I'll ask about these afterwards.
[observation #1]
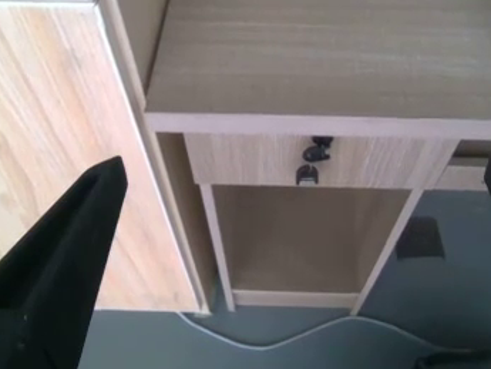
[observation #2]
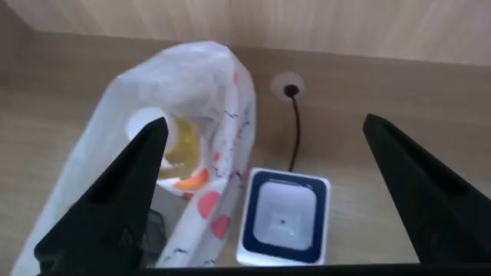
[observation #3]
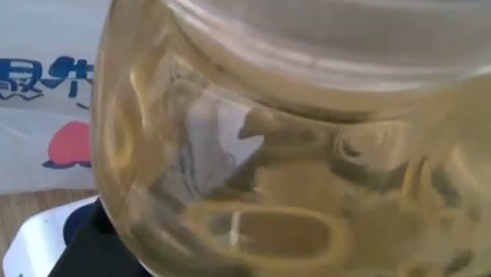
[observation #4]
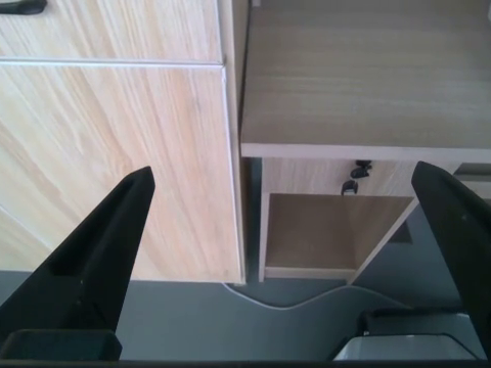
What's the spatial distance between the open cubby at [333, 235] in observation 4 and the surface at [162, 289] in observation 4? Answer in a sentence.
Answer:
Measured point to point, the open cubby at [333, 235] in observation 4 and the surface at [162, 289] in observation 4 are 0.562 m apart.
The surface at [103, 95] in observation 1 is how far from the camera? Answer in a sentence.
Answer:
In camera coordinates, the surface at [103, 95] in observation 1 has a depth of 0.455 m.
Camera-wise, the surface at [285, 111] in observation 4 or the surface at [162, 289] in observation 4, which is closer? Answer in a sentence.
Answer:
In the comparison between the surface at [285, 111] in observation 4 and the surface at [162, 289] in observation 4, the closer to the camera is the surface at [285, 111] in observation 4.
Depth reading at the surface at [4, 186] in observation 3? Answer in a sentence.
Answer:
The z-distance from the camera to the surface at [4, 186] in observation 3 is 0.183 m.
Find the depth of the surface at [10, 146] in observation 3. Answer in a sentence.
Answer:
The estimated depth of the surface at [10, 146] in observation 3 from the camera is 0.173 m.
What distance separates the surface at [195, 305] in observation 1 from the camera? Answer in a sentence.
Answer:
The depth of the surface at [195, 305] in observation 1 is 0.957 m.
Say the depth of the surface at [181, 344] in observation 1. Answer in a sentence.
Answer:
The z-distance from the camera to the surface at [181, 344] in observation 1 is 1.048 m.
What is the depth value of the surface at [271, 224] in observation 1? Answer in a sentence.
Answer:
The range from the camera to the surface at [271, 224] in observation 1 is 1.062 m.
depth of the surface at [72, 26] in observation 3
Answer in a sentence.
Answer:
The camera is separated from the surface at [72, 26] in observation 3 by 0.154 m.
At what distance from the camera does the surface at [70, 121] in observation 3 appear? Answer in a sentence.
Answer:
Along the camera's viewing axis, the surface at [70, 121] in observation 3 is 0.185 m out.
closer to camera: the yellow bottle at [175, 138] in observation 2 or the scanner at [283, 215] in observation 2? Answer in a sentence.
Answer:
Comparing the yellow bottle at [175, 138] in observation 2 and the scanner at [283, 215] in observation 2, the smaller distance from the camera belongs to the yellow bottle.
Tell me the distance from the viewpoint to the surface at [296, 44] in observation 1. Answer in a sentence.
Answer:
Measured from the camera, the surface at [296, 44] in observation 1 is 0.503 m away.
